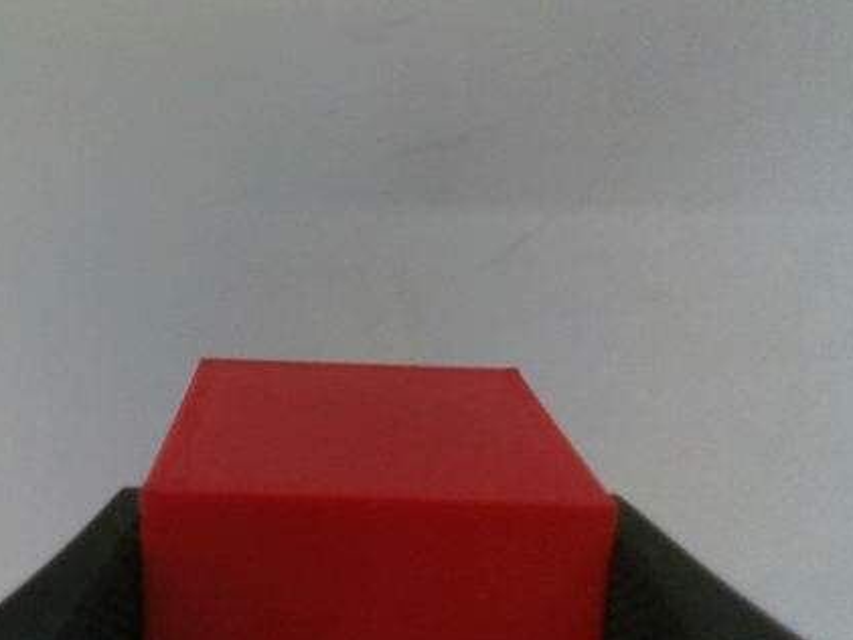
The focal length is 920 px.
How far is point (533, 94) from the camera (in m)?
0.225
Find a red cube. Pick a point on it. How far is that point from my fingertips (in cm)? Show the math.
Where the fingertips would meet: at (363, 558), depth ≈ 11.9 cm
Red cube: at (381, 511), depth ≈ 10.3 cm
Ahead = object depth - fingertip depth = 10.3 - 11.9 = -1.6 cm
Right of the fingertips ≈ 0.1 cm
Down from the fingertips ≈ -0.9 cm
Distance = √(ahead² + right² + down²) = √((-1.6)² + 0.1² + (-0.9)²) = 1.8 cm
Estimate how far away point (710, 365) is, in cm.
23.5
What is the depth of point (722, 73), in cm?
23.0
